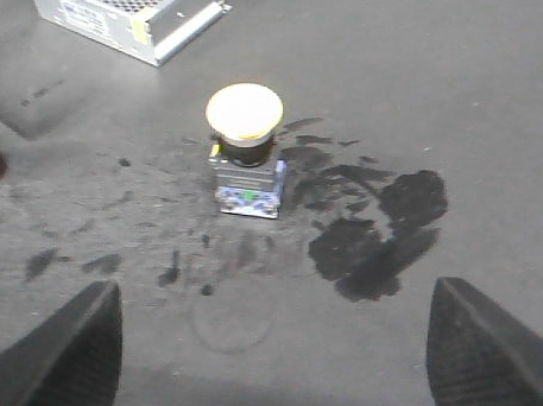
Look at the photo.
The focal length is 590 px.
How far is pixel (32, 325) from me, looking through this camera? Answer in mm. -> 313 mm.
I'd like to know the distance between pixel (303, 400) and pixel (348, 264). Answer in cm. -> 8.1 cm.
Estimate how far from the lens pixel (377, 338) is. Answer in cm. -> 30.4 cm.
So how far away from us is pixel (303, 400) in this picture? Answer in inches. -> 11.2 in.
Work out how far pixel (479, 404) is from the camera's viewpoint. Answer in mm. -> 99 mm.
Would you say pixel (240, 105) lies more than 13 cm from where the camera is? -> Yes.
